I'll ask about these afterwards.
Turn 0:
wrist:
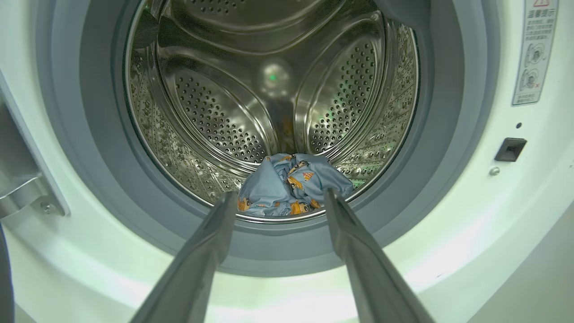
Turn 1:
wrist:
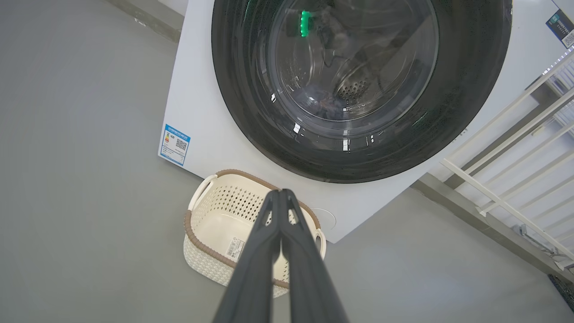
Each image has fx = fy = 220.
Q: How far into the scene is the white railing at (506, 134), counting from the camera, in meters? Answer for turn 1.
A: 1.21
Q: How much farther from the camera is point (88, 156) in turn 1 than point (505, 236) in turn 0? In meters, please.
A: 0.31
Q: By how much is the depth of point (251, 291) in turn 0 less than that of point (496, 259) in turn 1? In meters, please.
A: 0.93
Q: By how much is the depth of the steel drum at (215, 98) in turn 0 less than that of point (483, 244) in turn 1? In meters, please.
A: 0.80
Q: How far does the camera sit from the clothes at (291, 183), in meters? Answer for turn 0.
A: 0.36
